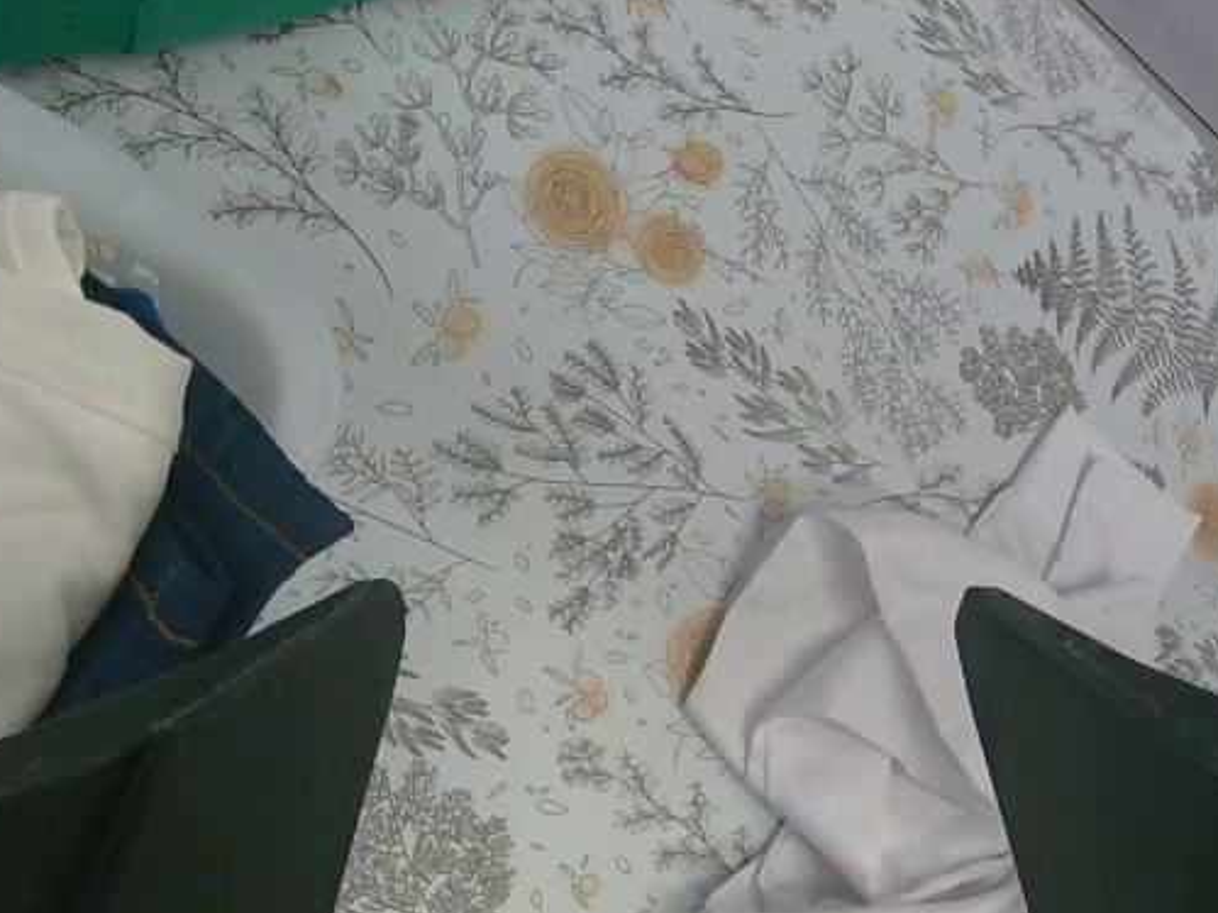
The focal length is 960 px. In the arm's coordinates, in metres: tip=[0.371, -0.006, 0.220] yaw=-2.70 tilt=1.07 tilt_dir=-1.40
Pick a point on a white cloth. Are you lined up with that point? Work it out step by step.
White cloth: pixel (52, 399)
Where the gripper would land if lowered straight down: (430, 609)
Error right in the picture ≈ -0.098 m
Error up in the picture ≈ 0.041 m
Picture right, in the arm's axes = (cos(yaw), sin(yaw)) = (cos(-2.70), sin(-2.70)) = (-0.904, -0.427)
Picture up, in the arm's axes = (-sin(yaw), cos(yaw)) = (0.427, -0.904)
Move = error right × picture right + error up × picture up = -0.098 × (-0.904, -0.427) + 0.041 × (0.427, -0.904) = (0.106, 0.005) m
New position = tip + move = (0.371, -0.006) + (0.106, 0.005) = (0.477, -0.001) m
Distance to move = √(0.106² + 0.005²) = 0.106 m
Lined up (within 0.02 m)? 0.106 ≥ 0.02, so no
